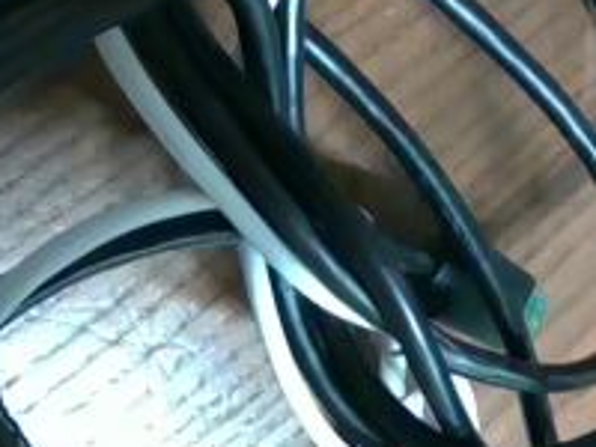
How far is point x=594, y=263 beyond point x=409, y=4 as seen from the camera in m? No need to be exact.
0.04 m
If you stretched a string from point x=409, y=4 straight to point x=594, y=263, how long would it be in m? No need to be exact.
0.07 m
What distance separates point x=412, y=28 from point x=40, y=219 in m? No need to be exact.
0.07 m
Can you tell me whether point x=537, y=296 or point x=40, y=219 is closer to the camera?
point x=40, y=219
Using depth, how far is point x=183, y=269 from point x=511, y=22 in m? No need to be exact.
0.07 m
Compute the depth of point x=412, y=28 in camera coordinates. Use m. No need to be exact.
0.16 m
